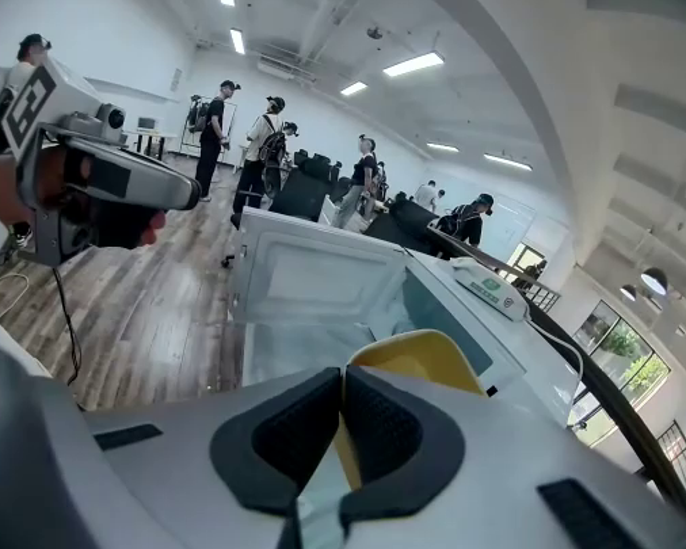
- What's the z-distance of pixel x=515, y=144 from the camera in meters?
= 3.32
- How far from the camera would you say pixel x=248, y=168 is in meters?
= 2.33
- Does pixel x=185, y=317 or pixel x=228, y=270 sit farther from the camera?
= pixel x=228, y=270
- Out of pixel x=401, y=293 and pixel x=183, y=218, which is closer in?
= pixel x=401, y=293
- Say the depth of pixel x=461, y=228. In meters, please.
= 1.98
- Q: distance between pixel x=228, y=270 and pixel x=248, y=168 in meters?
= 1.50
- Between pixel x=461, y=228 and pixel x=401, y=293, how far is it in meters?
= 1.89
